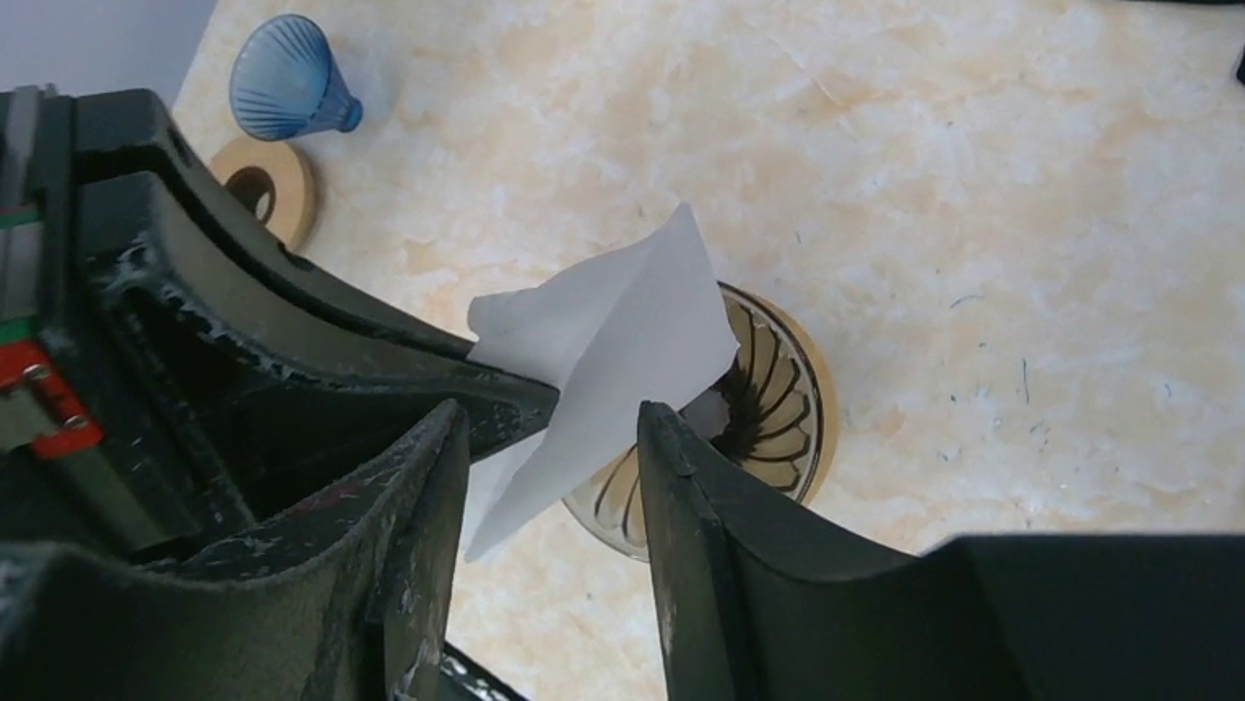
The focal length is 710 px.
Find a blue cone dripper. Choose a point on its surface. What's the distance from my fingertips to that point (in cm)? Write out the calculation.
Where the fingertips would meet: at (555, 412), depth ~ 14.9 cm
Blue cone dripper: at (285, 78), depth ~ 51.9 cm
Ahead = object depth - fingertip depth = 51.9 - 14.9 = 37.0 cm
Right of the fingertips ~ -21.0 cm
Down from the fingertips ~ -19.6 cm
Distance = sqrt(ahead**2 + right**2 + down**2) = sqrt(37.0**2 + (-21.0)**2 + (-19.6)**2) = 46.8 cm
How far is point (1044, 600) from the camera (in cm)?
3.2
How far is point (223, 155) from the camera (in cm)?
59.7
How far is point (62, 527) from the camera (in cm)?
10.2
